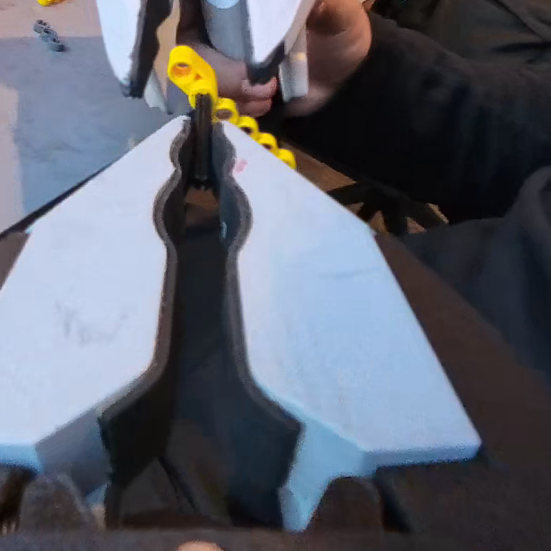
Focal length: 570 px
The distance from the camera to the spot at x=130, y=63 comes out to 145 mm.
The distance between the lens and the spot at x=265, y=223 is 98 mm.
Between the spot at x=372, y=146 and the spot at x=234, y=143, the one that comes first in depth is the spot at x=234, y=143.
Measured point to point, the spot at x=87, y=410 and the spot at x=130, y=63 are 107 mm apart.
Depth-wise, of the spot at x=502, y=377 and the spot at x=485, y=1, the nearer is the spot at x=502, y=377.
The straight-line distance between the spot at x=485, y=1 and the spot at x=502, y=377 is 1158 mm.
